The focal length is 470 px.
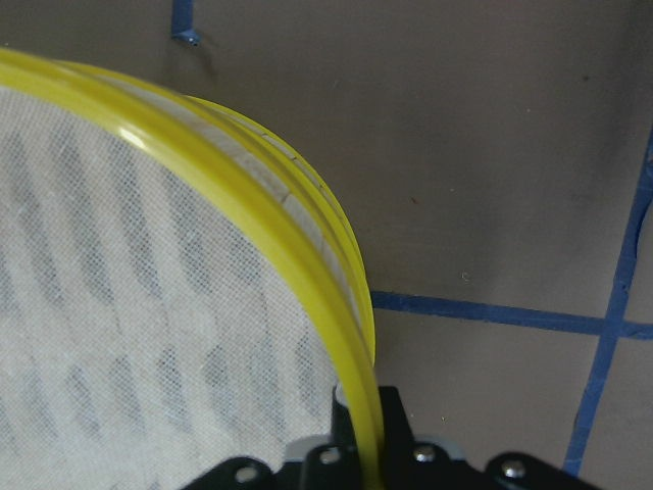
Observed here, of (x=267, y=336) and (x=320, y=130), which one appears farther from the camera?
(x=320, y=130)

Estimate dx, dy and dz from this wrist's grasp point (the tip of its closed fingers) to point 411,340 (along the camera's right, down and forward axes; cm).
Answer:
(3.4, -0.4, 10.4)

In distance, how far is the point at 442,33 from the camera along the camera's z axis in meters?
0.230

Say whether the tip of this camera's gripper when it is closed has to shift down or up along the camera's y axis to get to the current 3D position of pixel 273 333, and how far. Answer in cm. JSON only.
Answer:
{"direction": "up", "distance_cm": 3.1}

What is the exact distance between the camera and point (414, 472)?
0.107m

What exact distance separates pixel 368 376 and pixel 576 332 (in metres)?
0.193

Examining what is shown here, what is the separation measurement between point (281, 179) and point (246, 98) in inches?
5.09

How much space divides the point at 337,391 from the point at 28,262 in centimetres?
10.0

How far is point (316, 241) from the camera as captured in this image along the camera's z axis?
4.57 inches

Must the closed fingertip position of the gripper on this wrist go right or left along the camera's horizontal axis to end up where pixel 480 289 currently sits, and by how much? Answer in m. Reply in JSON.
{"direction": "right", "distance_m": 0.070}

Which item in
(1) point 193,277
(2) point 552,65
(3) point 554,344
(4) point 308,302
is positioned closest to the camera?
(4) point 308,302

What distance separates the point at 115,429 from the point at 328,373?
0.245 ft

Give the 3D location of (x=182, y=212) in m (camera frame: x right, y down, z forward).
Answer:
(-0.041, -0.009, 0.134)

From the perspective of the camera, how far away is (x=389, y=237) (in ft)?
0.827

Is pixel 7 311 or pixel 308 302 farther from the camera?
pixel 7 311

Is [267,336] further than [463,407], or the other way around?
[463,407]

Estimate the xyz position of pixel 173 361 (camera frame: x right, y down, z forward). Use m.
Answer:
(-0.048, 0.037, 0.149)

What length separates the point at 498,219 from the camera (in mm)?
249

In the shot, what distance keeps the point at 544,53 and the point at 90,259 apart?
0.722 ft

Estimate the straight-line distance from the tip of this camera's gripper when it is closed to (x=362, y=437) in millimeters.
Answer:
42

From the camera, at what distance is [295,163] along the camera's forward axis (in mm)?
204

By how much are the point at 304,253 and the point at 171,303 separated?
5.7 centimetres

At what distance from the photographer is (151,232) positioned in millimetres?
138

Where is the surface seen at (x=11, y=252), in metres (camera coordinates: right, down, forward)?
(-0.095, 0.002, 0.142)

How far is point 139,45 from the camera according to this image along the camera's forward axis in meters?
0.235

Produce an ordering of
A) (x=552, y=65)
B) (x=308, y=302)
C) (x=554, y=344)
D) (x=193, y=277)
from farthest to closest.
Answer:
(x=554, y=344) → (x=552, y=65) → (x=193, y=277) → (x=308, y=302)

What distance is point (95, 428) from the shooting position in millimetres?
157
